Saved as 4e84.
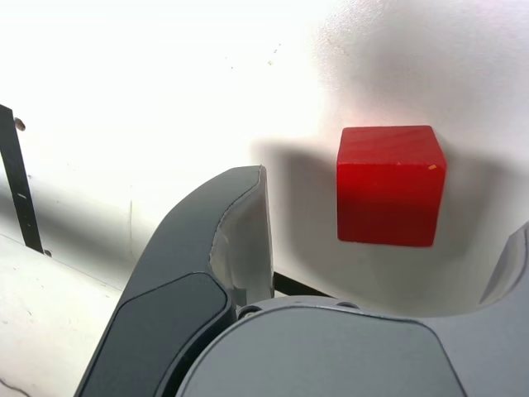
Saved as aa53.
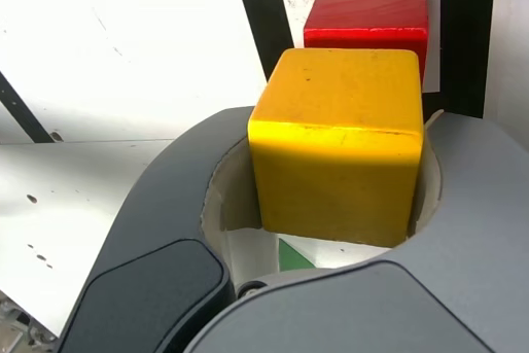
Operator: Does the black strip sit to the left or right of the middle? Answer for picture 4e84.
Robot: Left
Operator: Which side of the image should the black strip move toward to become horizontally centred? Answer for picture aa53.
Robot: Right
